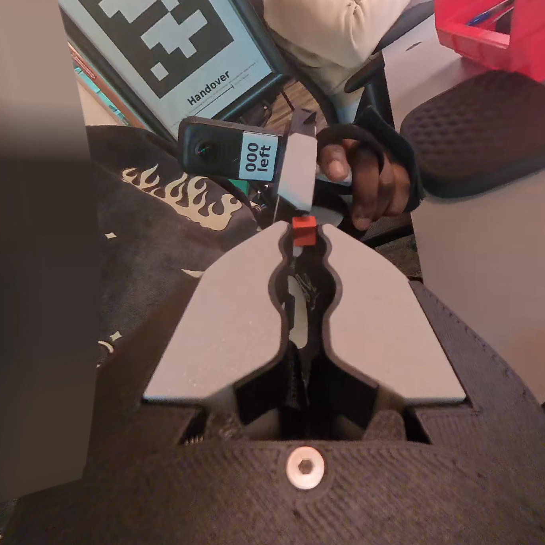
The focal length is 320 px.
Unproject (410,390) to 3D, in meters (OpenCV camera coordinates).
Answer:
(0.029, 0.024, 0.065)

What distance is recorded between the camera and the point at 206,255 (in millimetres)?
281

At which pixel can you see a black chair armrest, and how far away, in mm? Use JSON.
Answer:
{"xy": [489, 130], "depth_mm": 247}

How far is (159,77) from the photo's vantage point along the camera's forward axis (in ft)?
1.634

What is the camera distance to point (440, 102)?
32.4cm

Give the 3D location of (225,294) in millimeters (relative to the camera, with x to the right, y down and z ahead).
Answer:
(-12, 6, 92)

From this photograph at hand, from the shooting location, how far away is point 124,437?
0.063 meters

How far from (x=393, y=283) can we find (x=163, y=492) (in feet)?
0.233

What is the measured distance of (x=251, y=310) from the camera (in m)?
0.086

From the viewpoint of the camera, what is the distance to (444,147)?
0.269m

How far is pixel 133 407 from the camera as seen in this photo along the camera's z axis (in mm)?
67

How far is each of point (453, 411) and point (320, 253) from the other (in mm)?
72

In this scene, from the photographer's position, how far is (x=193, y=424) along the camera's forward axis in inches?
2.55

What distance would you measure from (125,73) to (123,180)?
11.73 inches

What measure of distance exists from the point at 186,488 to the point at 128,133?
37.0 centimetres

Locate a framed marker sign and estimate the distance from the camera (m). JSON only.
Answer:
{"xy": [155, 11], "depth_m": 0.449}
